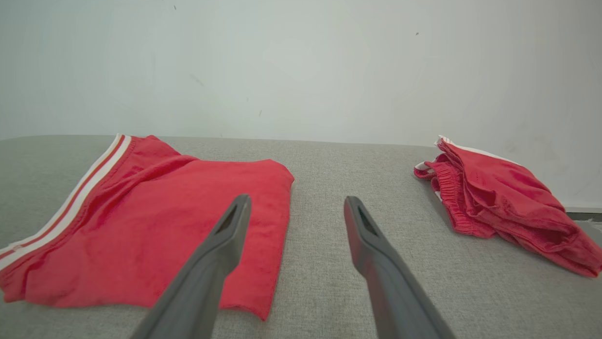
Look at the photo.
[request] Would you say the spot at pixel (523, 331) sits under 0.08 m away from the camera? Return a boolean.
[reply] False
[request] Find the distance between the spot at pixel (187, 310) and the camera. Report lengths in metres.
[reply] The camera is 0.060 m from the spot at pixel (187, 310).
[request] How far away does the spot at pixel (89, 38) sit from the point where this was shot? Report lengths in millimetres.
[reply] The depth is 585 mm.
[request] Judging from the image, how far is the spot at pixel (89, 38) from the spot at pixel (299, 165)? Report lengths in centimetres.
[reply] My estimate is 66.6 cm.
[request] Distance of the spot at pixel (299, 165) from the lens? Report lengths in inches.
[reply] I'd estimate 14.3 in.
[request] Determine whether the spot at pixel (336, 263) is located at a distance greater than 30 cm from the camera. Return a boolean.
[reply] False
